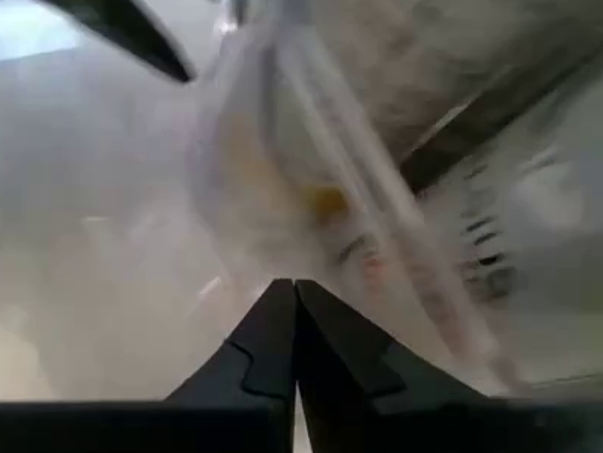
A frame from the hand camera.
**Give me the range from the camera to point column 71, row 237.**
6.5 inches from the camera.

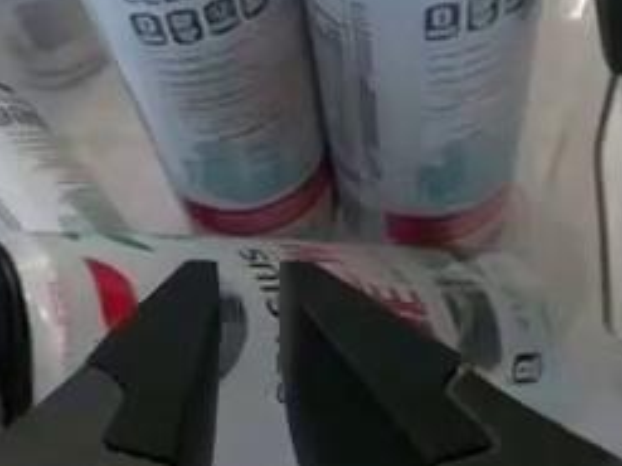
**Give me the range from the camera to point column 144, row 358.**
2.9 inches from the camera.

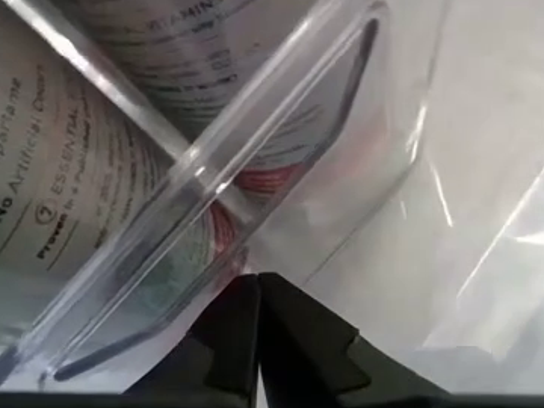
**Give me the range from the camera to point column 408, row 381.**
2.5 inches from the camera.

